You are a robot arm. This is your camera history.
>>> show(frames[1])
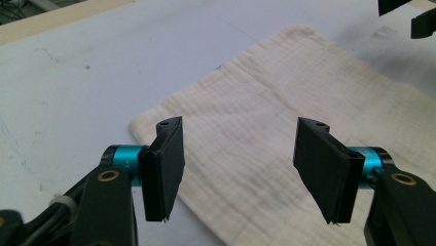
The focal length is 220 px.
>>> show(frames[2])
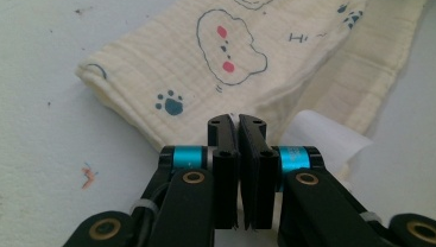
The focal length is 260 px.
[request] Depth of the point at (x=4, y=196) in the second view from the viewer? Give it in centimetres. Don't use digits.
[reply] Twelve centimetres.
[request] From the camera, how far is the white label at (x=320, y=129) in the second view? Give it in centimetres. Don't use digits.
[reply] Fourteen centimetres.
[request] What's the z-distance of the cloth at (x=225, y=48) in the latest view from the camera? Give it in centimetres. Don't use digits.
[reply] Eighteen centimetres.
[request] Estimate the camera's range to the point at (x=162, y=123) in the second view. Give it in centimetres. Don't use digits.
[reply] Thirteen centimetres.
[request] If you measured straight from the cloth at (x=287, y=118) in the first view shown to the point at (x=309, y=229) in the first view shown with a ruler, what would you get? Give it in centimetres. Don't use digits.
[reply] Eleven centimetres.
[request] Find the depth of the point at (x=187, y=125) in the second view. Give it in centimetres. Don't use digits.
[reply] Thirteen centimetres.
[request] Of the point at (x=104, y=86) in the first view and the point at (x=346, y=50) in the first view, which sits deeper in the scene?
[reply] The point at (x=346, y=50) in the first view.
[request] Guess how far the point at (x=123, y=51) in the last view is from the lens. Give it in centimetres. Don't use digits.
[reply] Fifteen centimetres.
